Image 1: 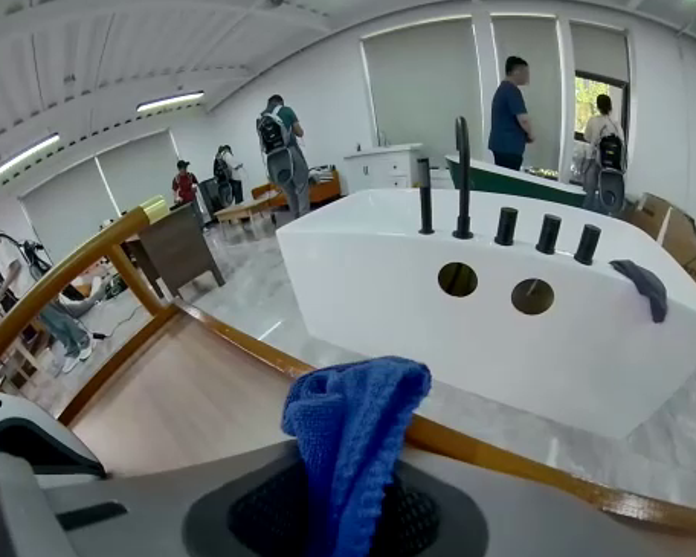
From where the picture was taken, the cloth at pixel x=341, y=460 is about 6.2 cm away.
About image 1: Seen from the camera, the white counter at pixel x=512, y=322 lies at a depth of 56.5 cm.
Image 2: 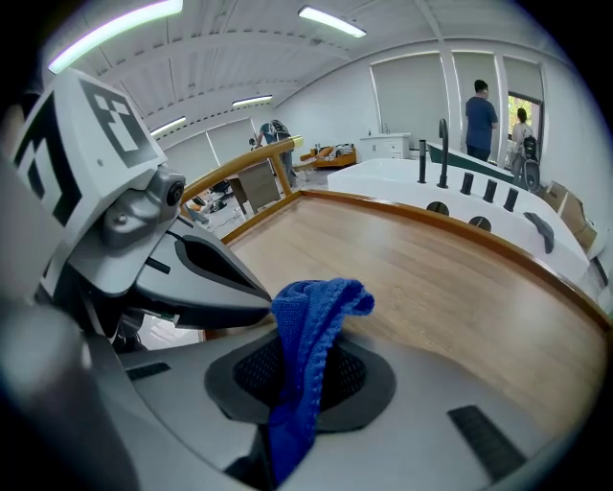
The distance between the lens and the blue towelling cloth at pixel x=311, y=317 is 7.9 cm.
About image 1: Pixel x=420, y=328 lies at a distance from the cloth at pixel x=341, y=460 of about 75.0 cm.
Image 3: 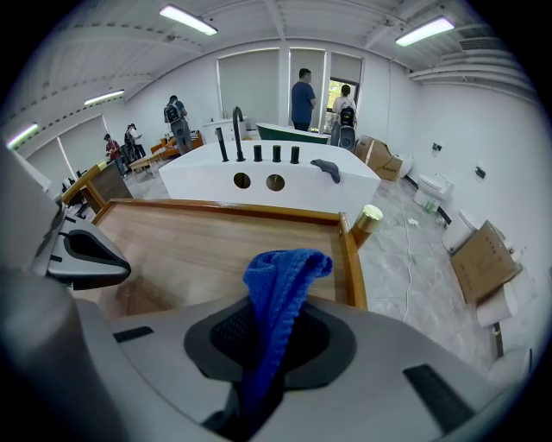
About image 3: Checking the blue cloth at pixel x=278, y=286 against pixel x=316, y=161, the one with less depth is the blue cloth at pixel x=278, y=286.
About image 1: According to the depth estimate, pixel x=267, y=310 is 146.9 cm from the camera.
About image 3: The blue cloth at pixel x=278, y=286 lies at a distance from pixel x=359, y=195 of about 80.0 cm.
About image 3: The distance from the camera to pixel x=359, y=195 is 66.6 cm.
